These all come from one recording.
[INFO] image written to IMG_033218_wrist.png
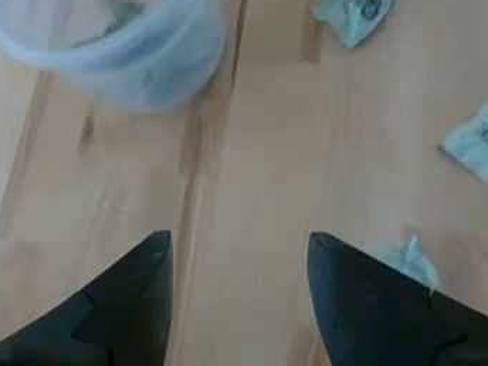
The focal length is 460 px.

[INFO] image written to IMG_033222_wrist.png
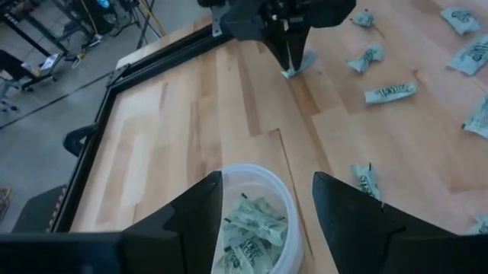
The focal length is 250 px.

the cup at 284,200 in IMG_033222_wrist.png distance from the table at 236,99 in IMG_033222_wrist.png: 9.9in.
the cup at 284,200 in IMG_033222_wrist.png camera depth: 7.3in.
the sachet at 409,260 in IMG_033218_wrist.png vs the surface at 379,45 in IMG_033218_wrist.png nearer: The sachet at 409,260 in IMG_033218_wrist.png.
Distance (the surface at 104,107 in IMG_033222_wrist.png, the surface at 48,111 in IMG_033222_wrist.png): 129.0in.
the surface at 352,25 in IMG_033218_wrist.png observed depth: 9.1in.
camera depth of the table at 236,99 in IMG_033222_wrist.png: 15.9in.
